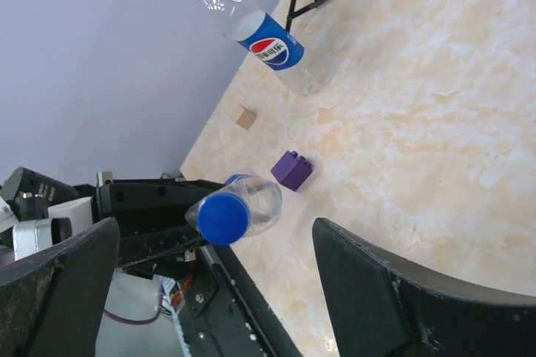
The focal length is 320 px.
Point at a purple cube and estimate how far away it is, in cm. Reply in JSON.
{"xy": [291, 170], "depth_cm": 41.9}
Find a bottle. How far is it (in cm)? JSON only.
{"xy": [247, 25], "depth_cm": 39.8}
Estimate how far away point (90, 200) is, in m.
0.247
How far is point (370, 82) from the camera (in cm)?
40.9
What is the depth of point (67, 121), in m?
0.674
